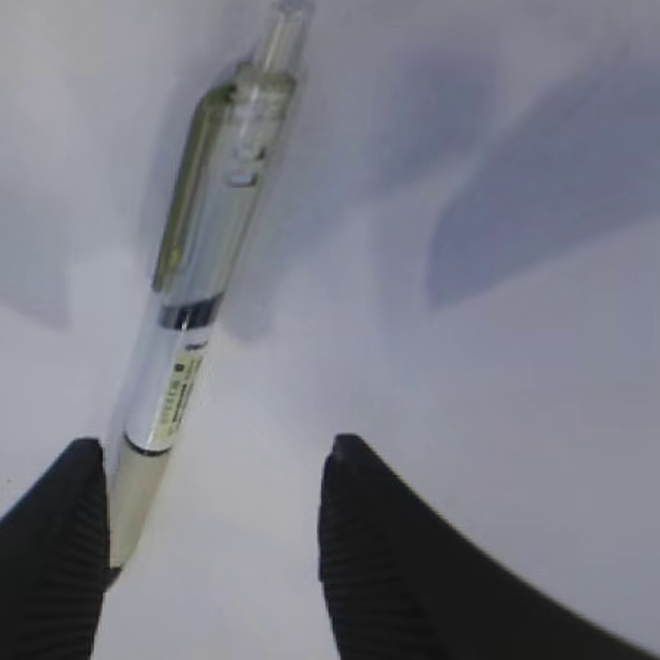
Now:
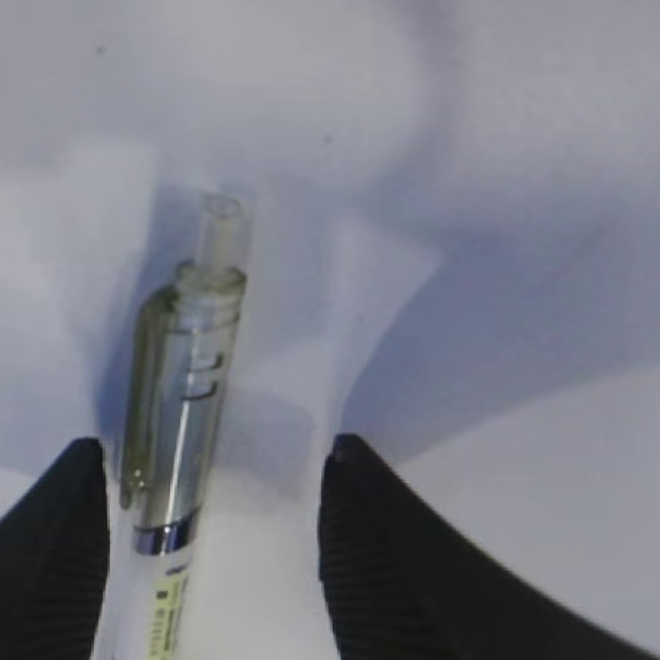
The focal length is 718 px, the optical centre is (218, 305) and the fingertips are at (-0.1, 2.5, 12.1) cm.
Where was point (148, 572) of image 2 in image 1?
[170, 346]
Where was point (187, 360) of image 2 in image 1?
[234, 149]
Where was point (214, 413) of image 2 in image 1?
[248, 206]
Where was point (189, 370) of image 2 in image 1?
[235, 159]
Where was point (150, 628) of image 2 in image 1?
[164, 397]
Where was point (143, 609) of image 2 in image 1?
[159, 380]
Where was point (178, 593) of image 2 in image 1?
[192, 370]
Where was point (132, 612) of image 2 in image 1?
[149, 384]
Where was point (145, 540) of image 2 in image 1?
[171, 316]
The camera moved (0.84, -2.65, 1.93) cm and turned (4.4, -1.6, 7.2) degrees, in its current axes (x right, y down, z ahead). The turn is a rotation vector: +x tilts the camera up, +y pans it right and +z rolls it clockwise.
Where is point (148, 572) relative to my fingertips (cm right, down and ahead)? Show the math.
Same point in image 1: (170, 346)
Lens distortion: small
Corrected for the turn = (170, 346) rotated by (-4.4, 1.6, -7.2) degrees = (199, 406)
Shift in y = 406 − 572 = -166 px
Pixels from centre = 406 − 305 = 101 px
Depth = (focal length × move down − pixels from centre × move ahead) / shift = (718 × (-2.65) − 101 × 1.93) / (-166) = (-1902.7 − 194.93) / (-166) = -2097.63 / (-166) = 12.6 cm
Right of the camera = (x − centre x) × depth / focal length = (148 − 218) × 12.6 / 718 = -1.2 cm
Down from the camera = (y − centre y) × depth / focal length = (572 − 305) × 12.6 / 718 = 4.7 cm
Offset = (right, down, depth) − fingertips = (-1.2, 4.7, 12.6) − (-0.1, 2.5, 12.1) = (-1.1, 2.2, 0.5) cm
If I closed now, would that point be between the fingertips? no
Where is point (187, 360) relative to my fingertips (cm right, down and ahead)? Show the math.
Same point in image 1: (234, 149)
Lens distortion: small
Corrected for the turn = (234, 149) rotated by (-4.4, 1.6, -7.2) degrees = (238, 204)
Shift in y = 204 − 360 = -156 px
Pixels from centre = 204 − 305 = -101 px
Depth = (focal length × move down − pixels from centre × move ahead) / shift = (718 × (-2.65) − (-101) × 1.93) / (-156) = (-1902.7 − (-194.93)) / (-156) = -1707.77 / (-156) = 10.9 cm
Right of the camera = (x − centre x) × depth / focal length = (187 − 218) × 10.9 / 718 = -0.5 cm
Down from the camera = (y − centre y) × depth / focal length = (360 − 305) × 10.9 / 718 = 0.8 cm
Offset = (right, down, depth) − fingertips = (-0.5, 0.8, 10.9) − (-0.1, 2.5, 12.1) = (-0.4, -1.7, -1.2) cm
If I closed now, would that point be between the fingertips? no
